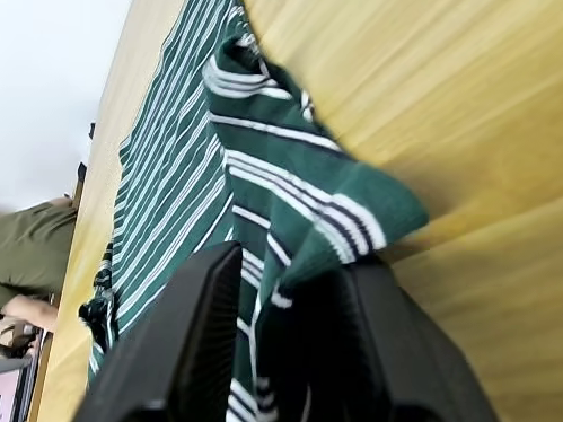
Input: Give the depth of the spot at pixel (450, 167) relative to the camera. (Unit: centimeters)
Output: 8.0 centimeters
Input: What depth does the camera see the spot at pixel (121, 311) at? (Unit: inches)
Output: 11.5 inches
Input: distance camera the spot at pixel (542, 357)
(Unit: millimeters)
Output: 60 millimeters
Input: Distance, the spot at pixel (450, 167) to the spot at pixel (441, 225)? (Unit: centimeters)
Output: 1.4 centimeters
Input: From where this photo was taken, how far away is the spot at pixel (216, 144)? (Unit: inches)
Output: 7.8 inches
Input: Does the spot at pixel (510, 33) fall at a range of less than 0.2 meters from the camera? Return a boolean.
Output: true
